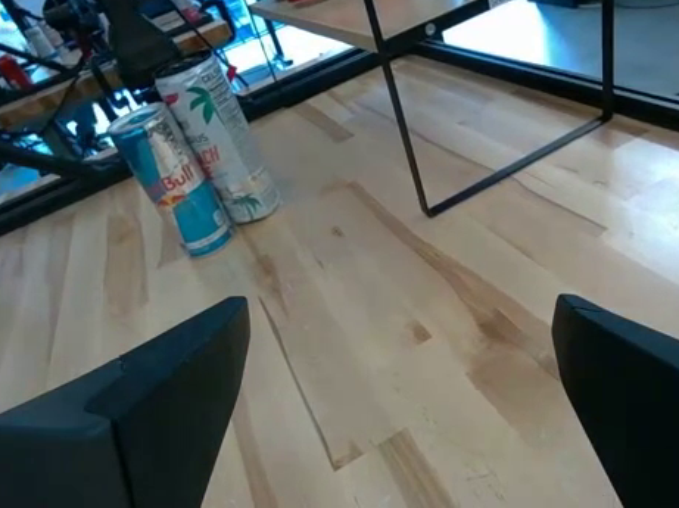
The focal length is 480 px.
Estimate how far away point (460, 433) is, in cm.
24.6
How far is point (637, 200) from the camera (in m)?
0.342
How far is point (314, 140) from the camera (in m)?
0.593
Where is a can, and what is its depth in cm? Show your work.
Position in the image: (146, 133)
Endpoints: (132, 112), (214, 249)
Span in the image = √((214 − 132)² + (249 − 112)²) = 160 px
Physical span ≈ 13.8 cm
Distance from the camera = focal length × physical span ÷ span in the image = 480 × 13.8 ÷ 160 = 41.4 cm
